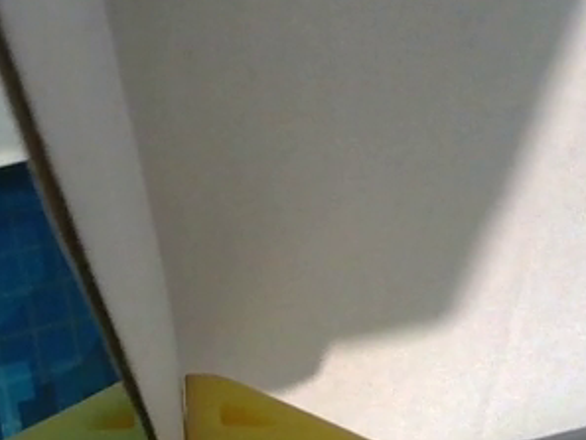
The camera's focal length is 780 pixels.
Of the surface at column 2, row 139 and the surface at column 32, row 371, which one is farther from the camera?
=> surface at column 32, row 371
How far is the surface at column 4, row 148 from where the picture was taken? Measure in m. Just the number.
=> 0.325
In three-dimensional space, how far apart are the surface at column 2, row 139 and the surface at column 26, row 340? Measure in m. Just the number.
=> 0.407
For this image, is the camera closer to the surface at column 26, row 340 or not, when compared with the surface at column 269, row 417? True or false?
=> false
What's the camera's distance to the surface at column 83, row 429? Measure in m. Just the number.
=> 0.077
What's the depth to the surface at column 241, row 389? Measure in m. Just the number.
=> 0.089
